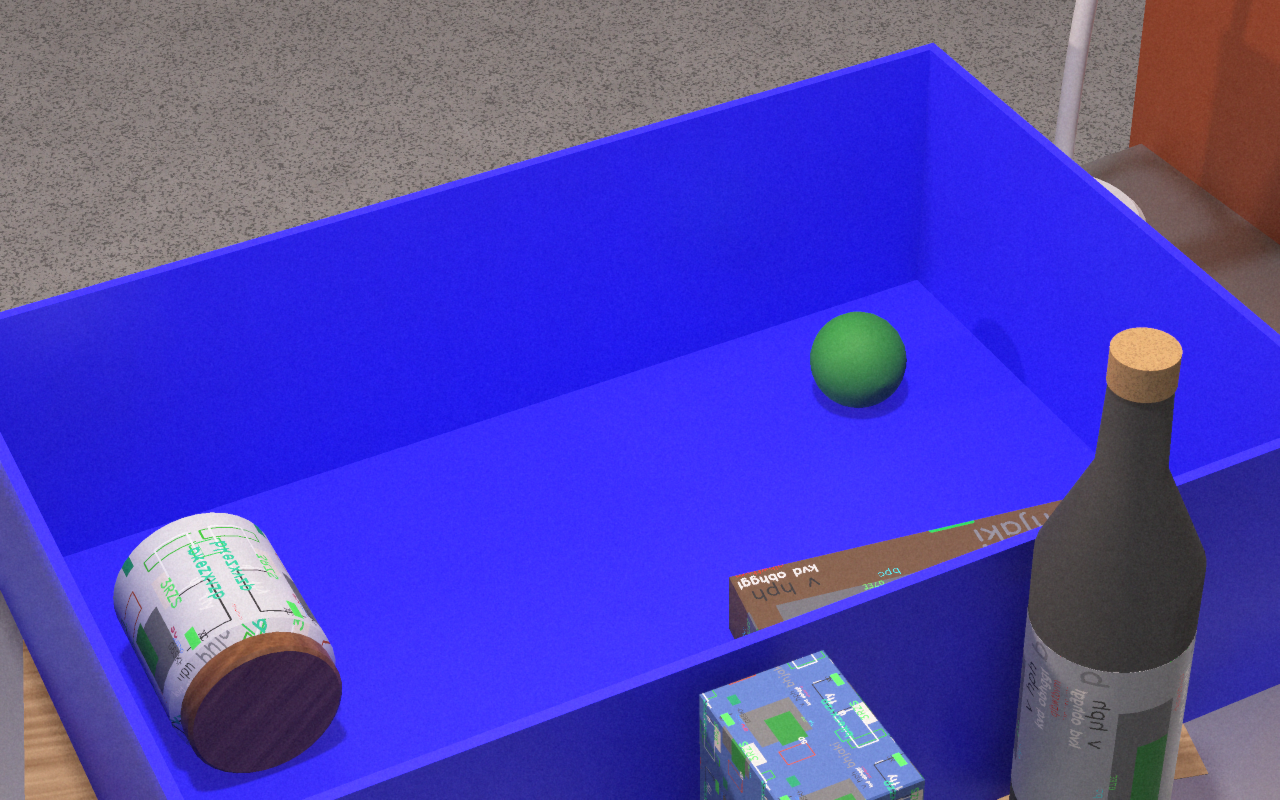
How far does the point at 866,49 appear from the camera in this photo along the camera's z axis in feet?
10.119

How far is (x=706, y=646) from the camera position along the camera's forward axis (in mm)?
1376

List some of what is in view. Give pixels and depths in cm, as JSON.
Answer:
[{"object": "bottle", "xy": [1113, 603], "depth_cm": 112.3}, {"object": "jar", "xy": [228, 642], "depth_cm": 126.6}]

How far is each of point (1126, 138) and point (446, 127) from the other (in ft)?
2.531

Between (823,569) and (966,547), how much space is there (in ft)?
0.257

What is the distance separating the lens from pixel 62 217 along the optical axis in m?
2.838

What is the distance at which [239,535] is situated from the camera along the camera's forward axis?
133.0cm

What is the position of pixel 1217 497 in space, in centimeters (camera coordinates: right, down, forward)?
(27.5, 4.6, 123.4)

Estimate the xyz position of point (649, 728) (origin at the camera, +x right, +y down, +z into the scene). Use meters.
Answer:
(0.004, 0.144, 1.136)

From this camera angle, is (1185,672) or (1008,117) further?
(1008,117)

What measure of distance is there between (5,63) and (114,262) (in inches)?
18.17

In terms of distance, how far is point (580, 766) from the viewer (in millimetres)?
1129

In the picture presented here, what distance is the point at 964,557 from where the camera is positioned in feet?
3.864

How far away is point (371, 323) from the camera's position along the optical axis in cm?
145.1

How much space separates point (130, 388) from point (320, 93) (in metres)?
1.672

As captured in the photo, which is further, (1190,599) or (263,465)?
(263,465)

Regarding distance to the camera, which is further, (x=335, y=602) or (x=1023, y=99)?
(x=1023, y=99)

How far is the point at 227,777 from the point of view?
1308 millimetres
